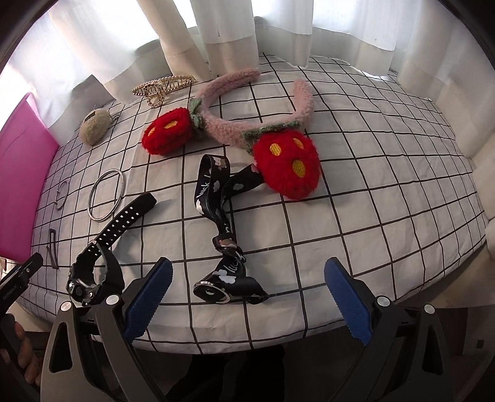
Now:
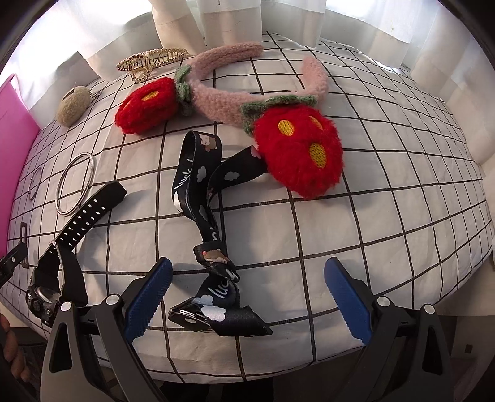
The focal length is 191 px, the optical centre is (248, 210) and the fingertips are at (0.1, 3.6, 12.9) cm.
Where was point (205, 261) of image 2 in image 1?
[220, 247]
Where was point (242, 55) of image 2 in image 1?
[242, 82]
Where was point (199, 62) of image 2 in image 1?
[207, 92]
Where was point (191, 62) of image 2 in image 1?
[200, 93]
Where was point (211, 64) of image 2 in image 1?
[216, 92]
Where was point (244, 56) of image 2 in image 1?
[244, 82]
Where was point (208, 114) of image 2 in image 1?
[218, 139]
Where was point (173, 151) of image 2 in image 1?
[192, 168]
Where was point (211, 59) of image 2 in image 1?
[217, 88]
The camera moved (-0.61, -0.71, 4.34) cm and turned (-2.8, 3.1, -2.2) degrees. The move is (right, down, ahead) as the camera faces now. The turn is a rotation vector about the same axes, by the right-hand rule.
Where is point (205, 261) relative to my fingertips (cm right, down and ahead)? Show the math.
Same point in image 1: (220, 247)
Lens distortion: small
With the camera's turn undone = (220, 247) rotated by (2.8, -3.1, 2.2) degrees = (208, 236)
Shift in y = 236 − 261 = -25 px
Pixels from centre = 236 − 210 = 26 px
Depth = (focal length × move down − pixels from centre × move ahead) ÷ shift = (191 × (-0.71) − 26 × 4.34) ÷ (-25) = (-135.61 − 112.84) ÷ (-25) = -248.45 ÷ (-25) = 9.9 cm
Right of the camera ≈ -2.3 cm
Down from the camera ≈ 2.8 cm
From the fingertips = (right, down, depth) − fingertips = (-2.3, 2.8, 9.9) − (0.1, 3.6, 12.9) = (-2.4, -0.8, -3.0) cm
Between the fingers? maybe
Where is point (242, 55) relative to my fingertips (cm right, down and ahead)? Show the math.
Same point in image 1: (242, 82)
Lens distortion: too large to triangulate
Depth ≈ 17.4 cm
Right of the camera ≈ -0.7 cm
Down from the camera ≈ -18.6 cm
From the fingertips = (right, down, depth) − fingertips = (-0.7, -18.6, 17.4) − (0.1, 3.6, 12.9) = (-0.8, -22.2, 4.5) cm
Between the fingers? no
